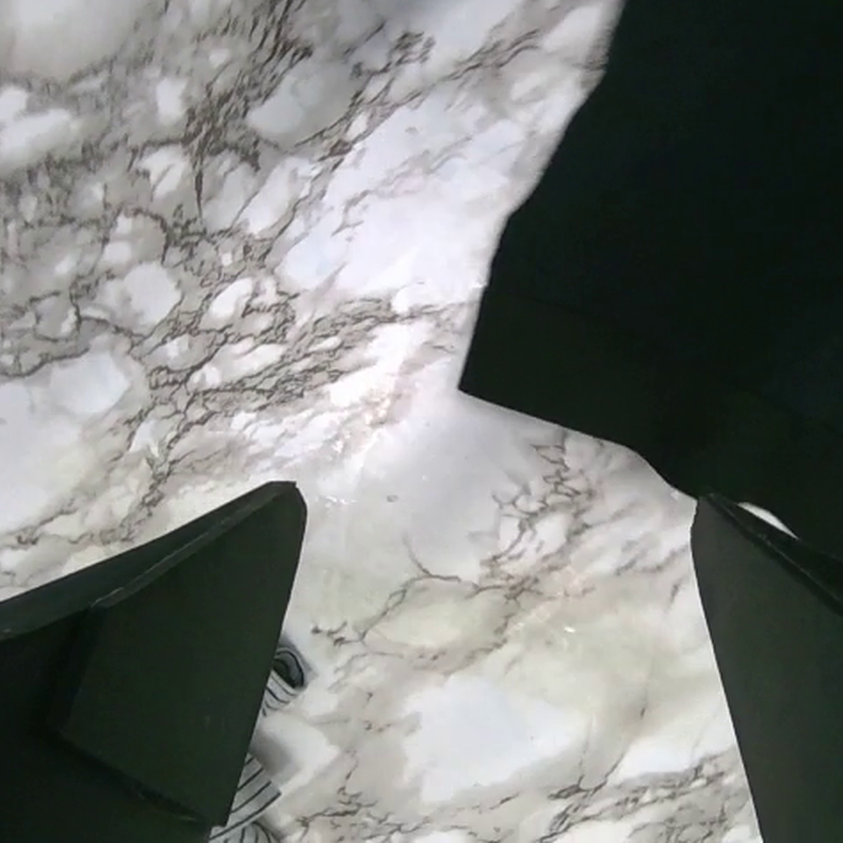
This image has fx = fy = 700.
the black fabric garment at (785, 261) approach depth from fingertips ... 4.2 inches
the black fabric garment at (785, 261) left or right of hand ... right
depth reading for the striped grey cloth at (256, 794) ... 10.8 inches
sideways move to the striped grey cloth at (256, 794) ... 3.8 inches left
